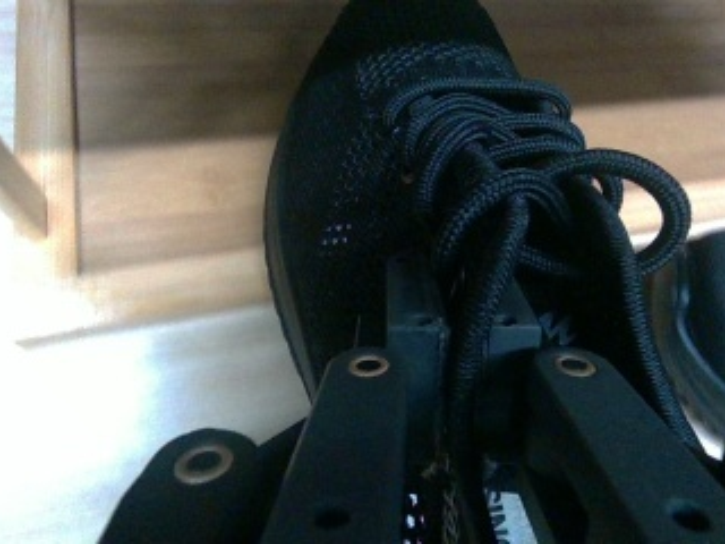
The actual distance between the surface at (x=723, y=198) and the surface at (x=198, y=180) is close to 25.9 cm.
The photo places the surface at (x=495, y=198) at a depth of 9.1 cm.
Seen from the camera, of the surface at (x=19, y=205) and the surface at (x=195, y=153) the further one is the surface at (x=195, y=153).
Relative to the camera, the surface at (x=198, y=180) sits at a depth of 20.9 cm.
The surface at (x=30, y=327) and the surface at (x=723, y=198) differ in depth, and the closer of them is the surface at (x=30, y=327).
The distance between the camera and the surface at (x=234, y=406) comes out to 17.6 cm.
